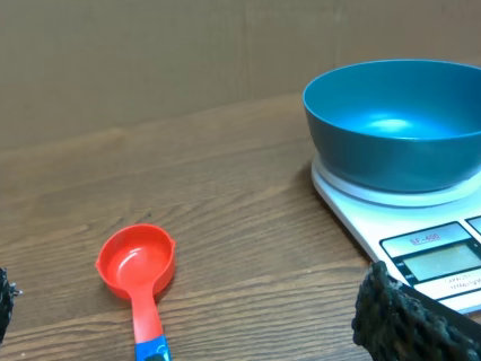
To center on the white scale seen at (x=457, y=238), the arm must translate right.
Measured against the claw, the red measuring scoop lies left.
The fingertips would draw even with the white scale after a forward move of 6 inches.
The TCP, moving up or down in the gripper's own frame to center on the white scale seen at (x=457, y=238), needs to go 4 inches down.
